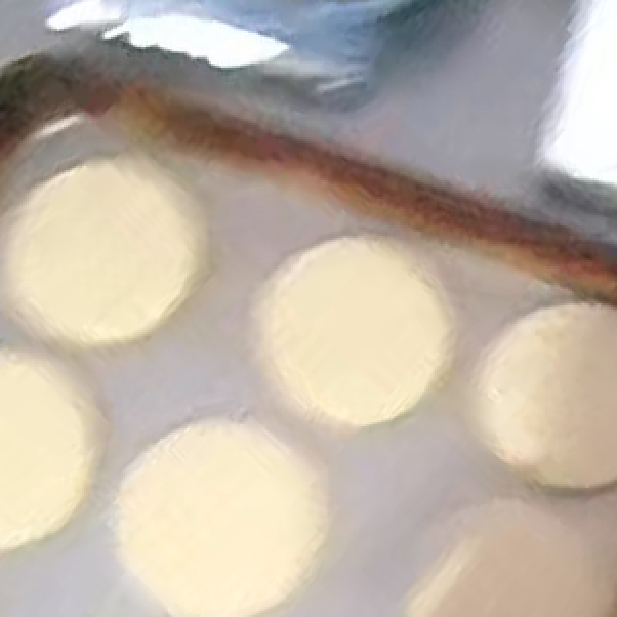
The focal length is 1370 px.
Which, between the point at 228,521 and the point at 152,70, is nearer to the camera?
the point at 228,521

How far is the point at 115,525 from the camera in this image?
0.660 meters

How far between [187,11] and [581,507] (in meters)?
0.330

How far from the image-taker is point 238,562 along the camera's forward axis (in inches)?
25.37

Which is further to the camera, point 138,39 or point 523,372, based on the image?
point 138,39

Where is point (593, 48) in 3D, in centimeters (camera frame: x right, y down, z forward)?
(14.5, -13.3, 69.0)

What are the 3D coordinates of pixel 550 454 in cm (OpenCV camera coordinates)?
(11.7, 7.1, 65.6)

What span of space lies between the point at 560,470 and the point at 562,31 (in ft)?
0.739

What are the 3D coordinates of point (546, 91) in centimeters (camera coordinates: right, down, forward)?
(12.3, -11.3, 70.4)

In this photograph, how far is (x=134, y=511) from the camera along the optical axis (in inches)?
26.05

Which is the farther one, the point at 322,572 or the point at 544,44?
the point at 544,44

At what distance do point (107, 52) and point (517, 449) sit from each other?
30.3 centimetres

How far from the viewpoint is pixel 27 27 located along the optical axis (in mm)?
751

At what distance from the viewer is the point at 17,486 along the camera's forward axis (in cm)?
66.6

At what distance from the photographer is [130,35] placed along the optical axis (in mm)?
743

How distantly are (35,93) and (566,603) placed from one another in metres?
0.385

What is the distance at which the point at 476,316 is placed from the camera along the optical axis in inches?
26.34

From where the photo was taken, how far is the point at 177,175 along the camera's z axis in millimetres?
737

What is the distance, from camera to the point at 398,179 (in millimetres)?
707

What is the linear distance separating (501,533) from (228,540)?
129 mm

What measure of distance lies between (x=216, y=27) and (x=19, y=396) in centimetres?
21.7
